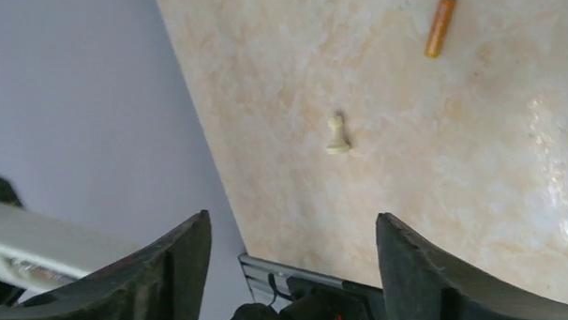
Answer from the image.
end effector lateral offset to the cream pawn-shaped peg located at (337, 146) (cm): 3.9 right
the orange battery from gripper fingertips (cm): 20.8
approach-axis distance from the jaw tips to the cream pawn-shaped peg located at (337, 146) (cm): 20.0
